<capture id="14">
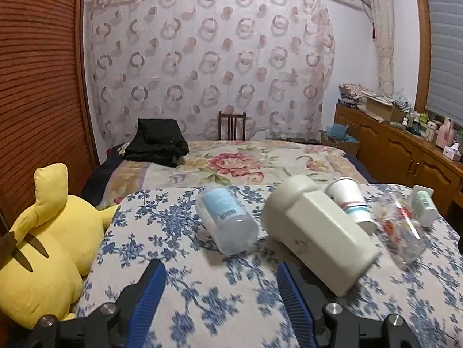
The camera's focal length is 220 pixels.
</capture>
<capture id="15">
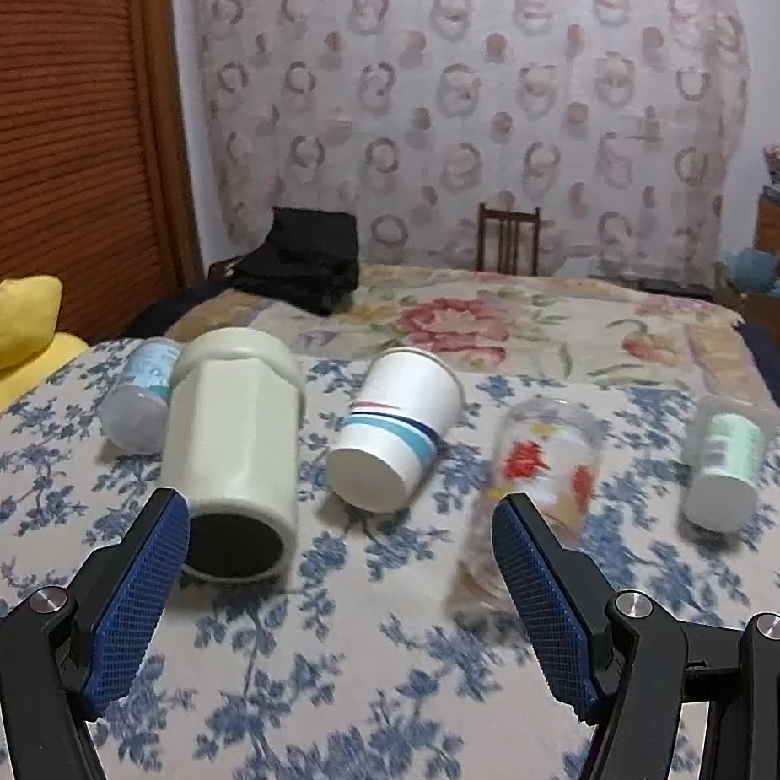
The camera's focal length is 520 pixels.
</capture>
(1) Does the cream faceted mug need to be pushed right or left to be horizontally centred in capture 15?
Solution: right
